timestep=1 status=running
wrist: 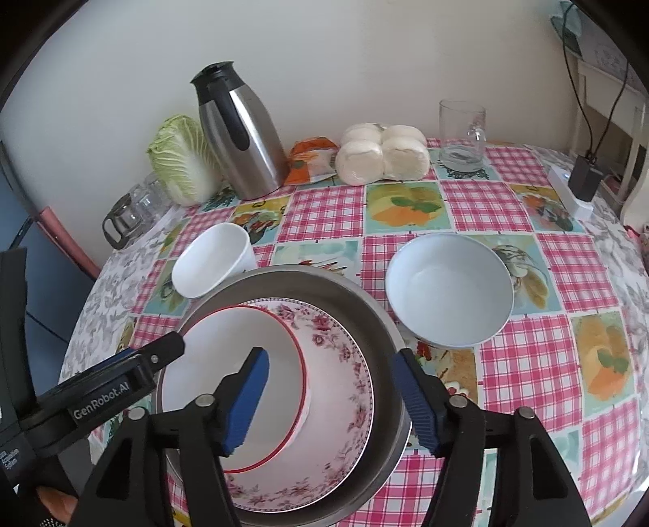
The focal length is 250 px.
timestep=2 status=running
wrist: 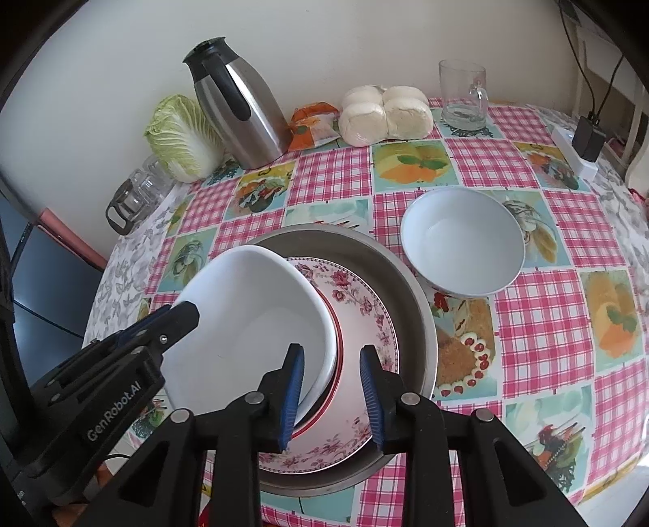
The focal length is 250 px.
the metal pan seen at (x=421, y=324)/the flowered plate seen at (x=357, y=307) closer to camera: metal pan
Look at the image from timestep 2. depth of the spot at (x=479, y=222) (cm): 20.5
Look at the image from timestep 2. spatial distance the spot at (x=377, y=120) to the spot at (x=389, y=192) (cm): 12.7
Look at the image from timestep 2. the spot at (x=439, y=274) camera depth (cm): 20.7
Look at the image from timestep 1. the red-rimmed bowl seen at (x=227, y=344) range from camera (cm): 18.0
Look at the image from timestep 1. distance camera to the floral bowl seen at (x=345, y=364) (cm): 18.3
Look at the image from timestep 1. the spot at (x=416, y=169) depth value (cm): 33.6
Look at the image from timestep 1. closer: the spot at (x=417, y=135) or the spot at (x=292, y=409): spot at (x=292, y=409)
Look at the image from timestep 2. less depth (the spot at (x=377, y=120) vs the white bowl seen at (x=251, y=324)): white bowl seen at (x=251, y=324)
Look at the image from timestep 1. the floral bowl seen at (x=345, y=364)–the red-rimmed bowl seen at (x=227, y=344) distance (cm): 9.3
